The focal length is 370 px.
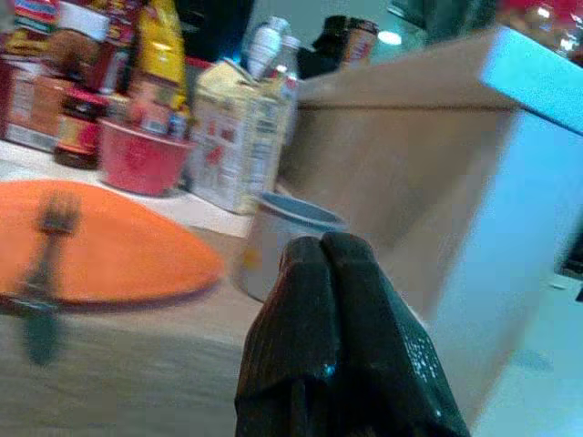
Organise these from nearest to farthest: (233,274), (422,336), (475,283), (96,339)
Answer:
(422,336), (96,339), (475,283), (233,274)

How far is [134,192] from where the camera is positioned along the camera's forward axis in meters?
0.49

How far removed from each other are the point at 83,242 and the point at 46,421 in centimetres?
12.1

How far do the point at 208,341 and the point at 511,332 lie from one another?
23.8 centimetres

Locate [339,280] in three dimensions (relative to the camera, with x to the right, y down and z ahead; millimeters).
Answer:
(9, 12, 73)

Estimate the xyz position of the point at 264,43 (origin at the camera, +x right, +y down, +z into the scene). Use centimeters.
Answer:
(-6.1, -36.8, 76.9)

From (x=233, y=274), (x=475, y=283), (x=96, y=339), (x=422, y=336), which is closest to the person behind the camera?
(x=422, y=336)

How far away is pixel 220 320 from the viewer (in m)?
0.27

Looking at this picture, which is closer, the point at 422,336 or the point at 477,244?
the point at 422,336

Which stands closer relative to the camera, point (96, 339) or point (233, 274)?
point (96, 339)

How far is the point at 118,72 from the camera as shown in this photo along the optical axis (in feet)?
1.84

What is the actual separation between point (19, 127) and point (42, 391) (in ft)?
1.52

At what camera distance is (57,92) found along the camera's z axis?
52.8 cm

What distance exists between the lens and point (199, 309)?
271 mm

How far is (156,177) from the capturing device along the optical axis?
492 millimetres

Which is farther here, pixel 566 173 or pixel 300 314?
pixel 566 173

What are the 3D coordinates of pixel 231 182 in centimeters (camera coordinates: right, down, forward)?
(-9.2, -5.5, 54.8)

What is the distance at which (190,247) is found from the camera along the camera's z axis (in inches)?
13.60

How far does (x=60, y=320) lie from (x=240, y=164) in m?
0.36

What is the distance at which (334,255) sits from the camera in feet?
0.26

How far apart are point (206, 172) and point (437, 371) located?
548 mm

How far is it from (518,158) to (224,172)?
15.75 inches

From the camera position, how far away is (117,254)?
290 mm
